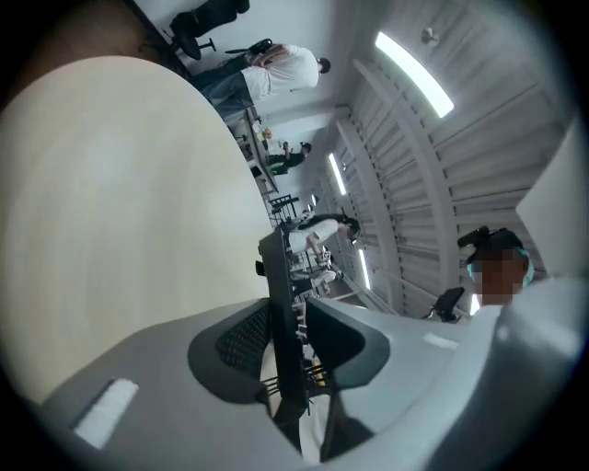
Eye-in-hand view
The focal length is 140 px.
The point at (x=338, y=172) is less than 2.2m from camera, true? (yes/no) no
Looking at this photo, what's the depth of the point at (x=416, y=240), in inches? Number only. 79.2
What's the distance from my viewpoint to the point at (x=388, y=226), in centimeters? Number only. 265.1
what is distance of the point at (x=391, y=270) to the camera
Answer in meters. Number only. 2.657
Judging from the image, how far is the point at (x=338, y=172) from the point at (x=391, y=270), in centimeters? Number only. 273.9
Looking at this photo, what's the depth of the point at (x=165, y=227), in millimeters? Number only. 157
